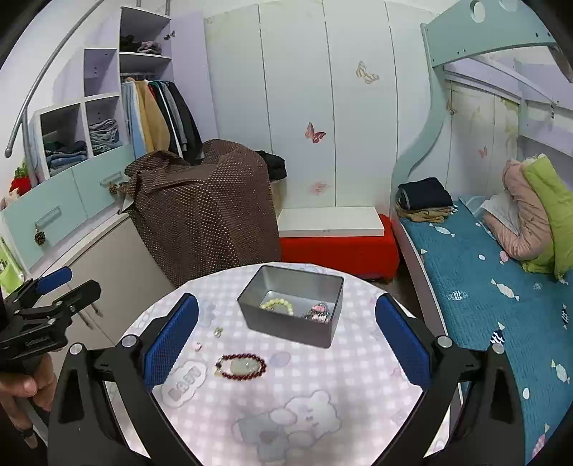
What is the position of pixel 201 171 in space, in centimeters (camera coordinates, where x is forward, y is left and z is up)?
(78.9, 32.7, 24.1)

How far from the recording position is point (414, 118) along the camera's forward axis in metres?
1.047

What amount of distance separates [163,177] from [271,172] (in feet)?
1.960

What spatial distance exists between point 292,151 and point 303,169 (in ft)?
0.435

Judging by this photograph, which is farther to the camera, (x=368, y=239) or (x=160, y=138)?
(x=368, y=239)

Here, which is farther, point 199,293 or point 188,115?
point 188,115

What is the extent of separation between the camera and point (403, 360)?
0.235 feet

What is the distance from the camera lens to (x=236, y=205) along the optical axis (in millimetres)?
845

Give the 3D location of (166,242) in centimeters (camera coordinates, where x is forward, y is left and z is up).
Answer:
(87.8, 52.9, -4.2)

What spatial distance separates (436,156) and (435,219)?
0.440 metres

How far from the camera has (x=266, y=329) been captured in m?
0.323

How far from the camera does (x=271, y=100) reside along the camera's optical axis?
45.96 inches

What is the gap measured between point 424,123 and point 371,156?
43.1 cm

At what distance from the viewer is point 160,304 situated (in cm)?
40.2

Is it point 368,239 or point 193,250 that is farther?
point 368,239

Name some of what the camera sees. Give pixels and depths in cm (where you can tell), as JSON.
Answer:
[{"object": "pink trinket", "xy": [198, 346], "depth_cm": 31.2}, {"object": "earring", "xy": [217, 331], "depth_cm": 34.0}, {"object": "pale yellow beaded bracelet", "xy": [276, 305]}, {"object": "teal patterned cover", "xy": [501, 297]}]

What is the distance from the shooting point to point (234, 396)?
23.6cm

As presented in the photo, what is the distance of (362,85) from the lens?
1023 mm
